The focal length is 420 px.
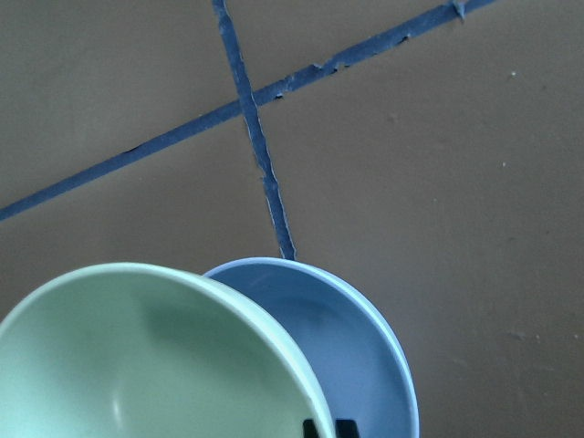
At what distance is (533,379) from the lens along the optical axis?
0.208 meters

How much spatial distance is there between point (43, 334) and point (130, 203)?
14.2 cm

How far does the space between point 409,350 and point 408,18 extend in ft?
0.589

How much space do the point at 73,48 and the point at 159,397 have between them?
0.269m

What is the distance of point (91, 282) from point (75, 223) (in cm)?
17.8

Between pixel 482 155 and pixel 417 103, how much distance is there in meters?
0.043

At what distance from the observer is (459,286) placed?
0.723 ft

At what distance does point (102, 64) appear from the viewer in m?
0.309

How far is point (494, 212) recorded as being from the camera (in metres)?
0.213

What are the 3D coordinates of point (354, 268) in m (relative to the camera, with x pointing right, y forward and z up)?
(0.035, 0.242, -0.029)

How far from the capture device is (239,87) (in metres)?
0.266

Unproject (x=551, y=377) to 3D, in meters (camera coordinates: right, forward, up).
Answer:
(0.126, 0.205, -0.078)

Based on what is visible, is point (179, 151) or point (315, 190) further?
point (179, 151)

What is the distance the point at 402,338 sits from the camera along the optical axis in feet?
0.762

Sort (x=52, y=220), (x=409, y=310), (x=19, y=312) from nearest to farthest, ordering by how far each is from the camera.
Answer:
1. (x=19, y=312)
2. (x=409, y=310)
3. (x=52, y=220)

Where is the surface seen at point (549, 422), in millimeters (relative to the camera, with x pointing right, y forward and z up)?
(126, 206, -100)

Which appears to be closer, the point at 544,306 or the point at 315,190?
the point at 544,306

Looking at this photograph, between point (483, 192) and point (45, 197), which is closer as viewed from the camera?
point (483, 192)

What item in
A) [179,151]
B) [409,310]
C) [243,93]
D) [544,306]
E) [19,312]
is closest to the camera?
[19,312]

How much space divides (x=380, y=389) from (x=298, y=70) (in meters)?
0.186

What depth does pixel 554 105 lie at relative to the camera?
0.201 m

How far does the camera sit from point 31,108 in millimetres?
340

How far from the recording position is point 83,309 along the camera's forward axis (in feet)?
0.578
